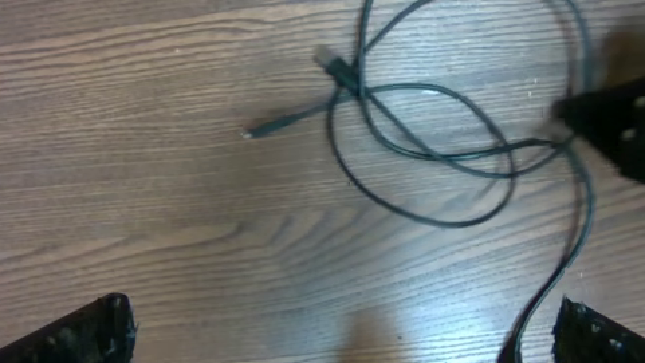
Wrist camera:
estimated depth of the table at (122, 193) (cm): 36.1
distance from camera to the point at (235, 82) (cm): 33.8
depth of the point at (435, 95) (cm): 32.7
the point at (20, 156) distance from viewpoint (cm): 36.2
